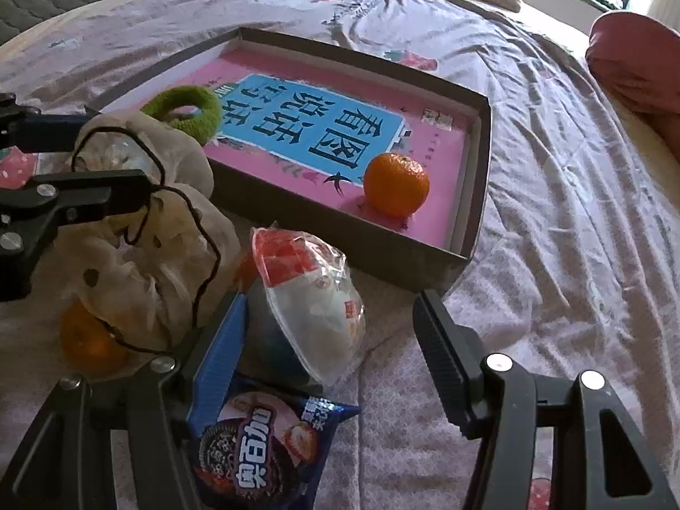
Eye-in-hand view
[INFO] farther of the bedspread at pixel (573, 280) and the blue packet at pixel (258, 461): The bedspread.
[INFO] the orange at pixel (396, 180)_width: 0.039 m.
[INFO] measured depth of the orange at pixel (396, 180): 0.192 m.
